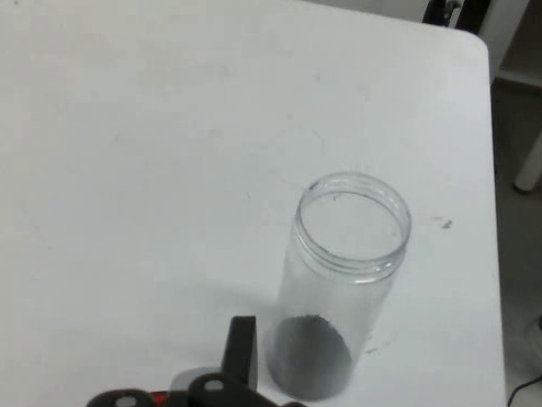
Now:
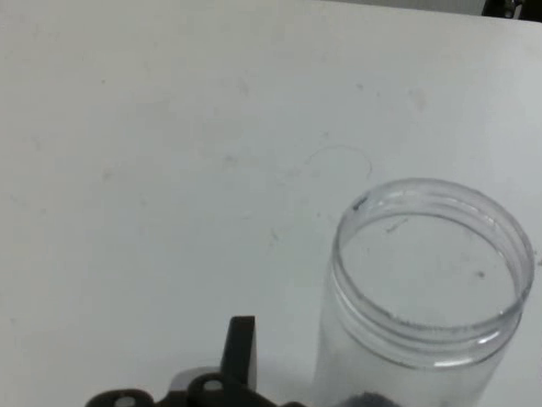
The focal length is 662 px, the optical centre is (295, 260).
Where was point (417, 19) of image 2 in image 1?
[368, 22]
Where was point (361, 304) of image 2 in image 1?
[313, 245]
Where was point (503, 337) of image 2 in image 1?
[393, 266]
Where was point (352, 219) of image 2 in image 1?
[308, 195]
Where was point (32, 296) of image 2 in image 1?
[62, 232]
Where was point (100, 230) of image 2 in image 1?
[112, 184]
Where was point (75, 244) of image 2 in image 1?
[93, 194]
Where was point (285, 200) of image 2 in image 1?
[257, 168]
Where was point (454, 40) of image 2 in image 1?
[396, 43]
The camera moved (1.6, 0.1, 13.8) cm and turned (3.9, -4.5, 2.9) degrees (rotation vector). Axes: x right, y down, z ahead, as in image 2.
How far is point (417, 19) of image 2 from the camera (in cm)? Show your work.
Match in image 1: (368, 22)
Lens distortion: small
Corrected for the turn = (368, 22) rotated by (-3.9, 4.5, -2.9) degrees = (408, 65)
Shift in y = 65 − 19 = 46 px
Pixels from centre = 65 − 260 = -195 px
Depth = (focal length × move down − pixels from centre × move ahead) / shift = (662 × 0.1 − (-195) × 13.8) / 46 = (66.2 − (-2691)) / 46 = 2757.2 / 46 = 59.9 cm
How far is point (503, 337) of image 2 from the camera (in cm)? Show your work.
Match in image 1: (393, 266)
Lens distortion: small
Corrected for the turn = (393, 266) rotated by (-3.9, 4.5, -2.9) degrees = (449, 305)
Shift in x = 449 − 503 = -54 px
Pixels from centre = 449 − 295 = 154 px
Depth = (focal length × move right − pixels from centre × move ahead) / shift = (662 × 1.6 − 154 × 13.8) / (-54) = (1059.2 − 2125.2) / (-54) = -1066 / (-54) = 19.7 cm
